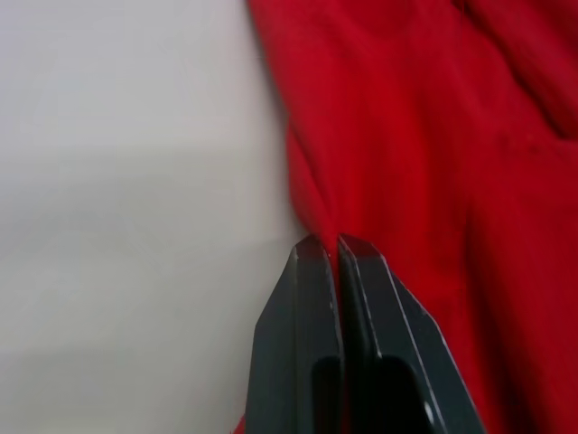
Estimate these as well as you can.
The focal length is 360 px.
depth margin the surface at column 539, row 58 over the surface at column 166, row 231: 45 millimeters
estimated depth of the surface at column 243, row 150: 116 millimeters
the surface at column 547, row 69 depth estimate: 145 millimeters
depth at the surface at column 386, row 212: 103 millimeters
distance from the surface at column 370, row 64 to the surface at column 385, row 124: 29 millimeters
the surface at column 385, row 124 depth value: 117 millimeters
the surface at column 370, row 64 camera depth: 131 millimeters
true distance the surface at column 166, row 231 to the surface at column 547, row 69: 162 millimeters
